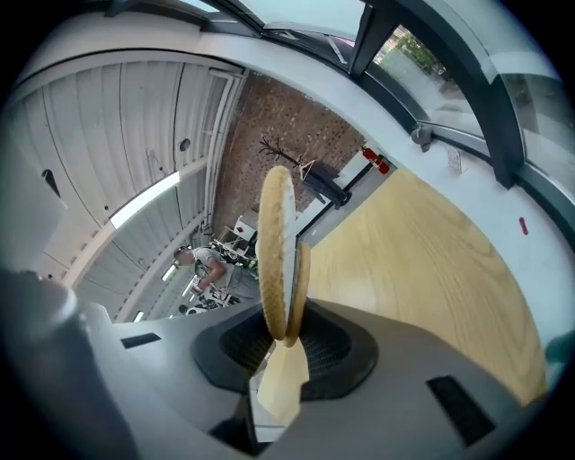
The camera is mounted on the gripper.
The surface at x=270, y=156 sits 2.39 m from the camera.
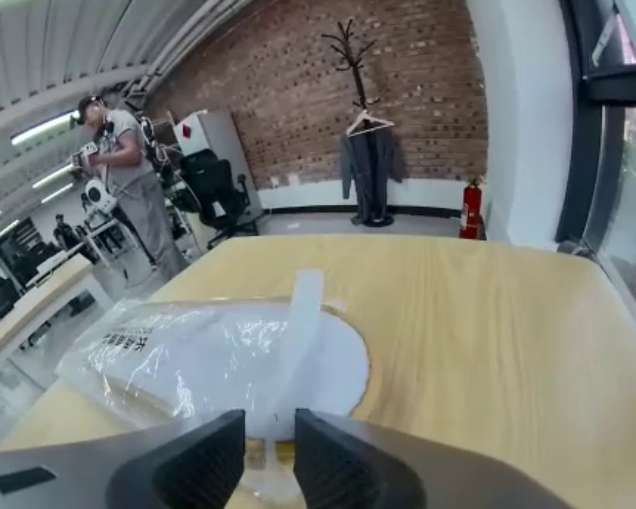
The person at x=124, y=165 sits 1.09 m from the camera.
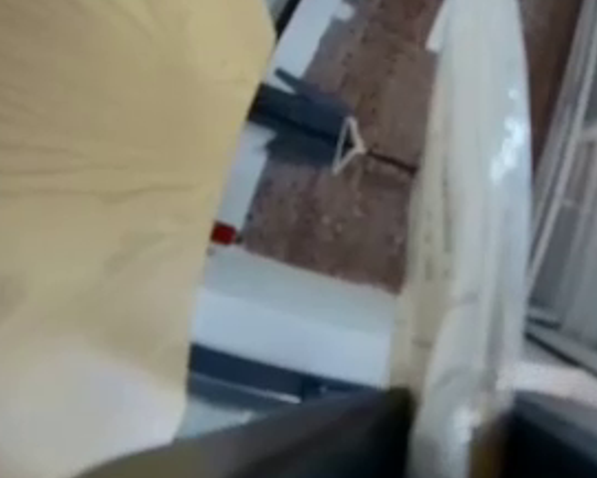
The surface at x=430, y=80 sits 2.43 m from the camera.
